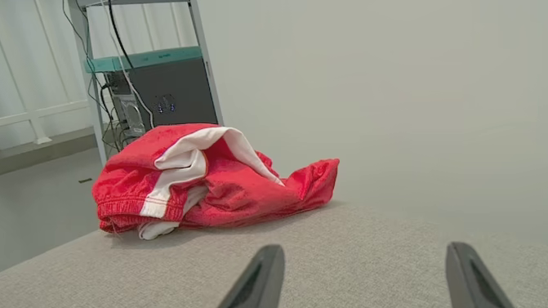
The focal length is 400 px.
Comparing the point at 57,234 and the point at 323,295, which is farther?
the point at 57,234

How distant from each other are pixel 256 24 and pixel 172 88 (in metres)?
0.839

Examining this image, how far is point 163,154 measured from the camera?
1.358 ft

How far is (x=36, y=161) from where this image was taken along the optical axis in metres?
1.950

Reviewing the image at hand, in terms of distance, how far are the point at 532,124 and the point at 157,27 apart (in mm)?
1612

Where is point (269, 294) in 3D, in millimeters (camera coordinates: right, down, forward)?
(-1, 31, 89)

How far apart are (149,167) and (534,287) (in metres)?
0.368

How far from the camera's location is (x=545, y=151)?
52.2cm

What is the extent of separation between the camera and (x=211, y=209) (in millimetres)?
435

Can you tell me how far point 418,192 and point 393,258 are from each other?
40.3cm

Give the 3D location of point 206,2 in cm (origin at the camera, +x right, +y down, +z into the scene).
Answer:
(-14.5, -33.3, 96.7)

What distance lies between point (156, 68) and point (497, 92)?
1258mm

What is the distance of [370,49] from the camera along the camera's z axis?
69.3 cm

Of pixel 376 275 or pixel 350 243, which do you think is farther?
pixel 350 243

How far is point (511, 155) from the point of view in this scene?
0.560 m

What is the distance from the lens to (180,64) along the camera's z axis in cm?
161.9

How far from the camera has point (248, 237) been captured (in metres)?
0.415

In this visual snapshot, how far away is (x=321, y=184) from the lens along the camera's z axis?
471 millimetres

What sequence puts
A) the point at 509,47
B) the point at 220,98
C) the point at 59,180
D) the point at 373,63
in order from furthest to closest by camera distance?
the point at 59,180, the point at 220,98, the point at 373,63, the point at 509,47

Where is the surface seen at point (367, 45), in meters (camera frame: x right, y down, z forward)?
(0.159, -0.188, 0.696)

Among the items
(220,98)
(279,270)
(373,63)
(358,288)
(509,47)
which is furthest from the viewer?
(220,98)

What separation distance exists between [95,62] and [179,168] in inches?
47.80

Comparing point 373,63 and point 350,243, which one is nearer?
point 350,243
